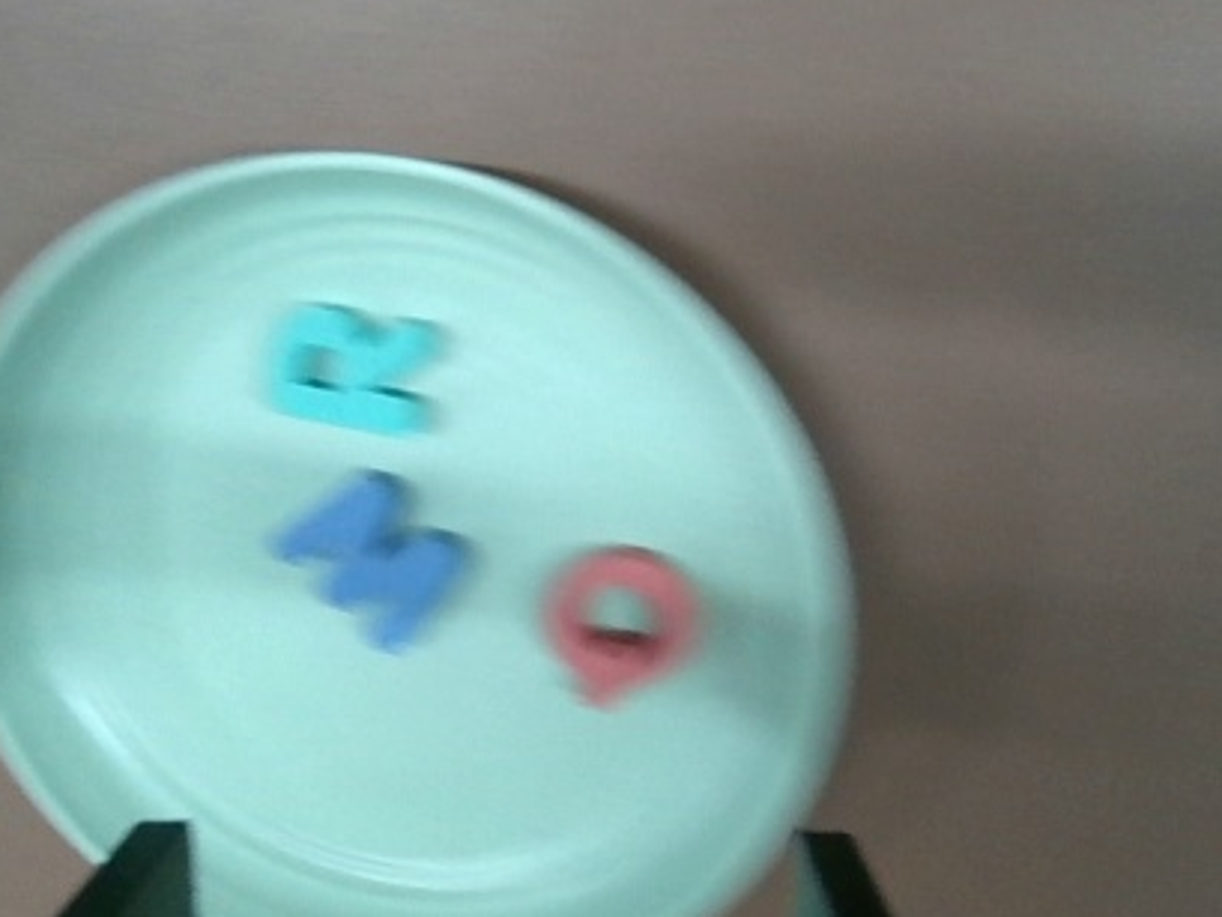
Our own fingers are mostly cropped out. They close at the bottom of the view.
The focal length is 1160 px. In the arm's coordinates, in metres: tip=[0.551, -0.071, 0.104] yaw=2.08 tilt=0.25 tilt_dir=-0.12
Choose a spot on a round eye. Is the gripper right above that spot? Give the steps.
Round eye: at (619, 619)
Spot straight below the gripper: (586, 613)
Error right in the image ≈ 0.007 m
Error up in the image ≈ -0.003 m
Image right, in the arm's axes = (cos(yaw), sin(yaw)) = (cos(2.08), sin(2.08)) = (-0.487, 0.873)
Image up, in the arm's axes = (-sin(yaw), cos(yaw)) = (-0.873, -0.487)
Move = error right · image right + error up · image up = 0.007 · (-0.487, 0.873) + (-0.003) · (-0.873, -0.487) = (-0.001, 0.008) m
Target = tip + move = (0.551, -0.071) + (-0.001, 0.008) = (0.550, -0.063) m
Distance to move = √((-0.001)² + 0.008²) = 0.008 m
Lined up (within 0.02 m)? 0.008 < 0.02, so yes
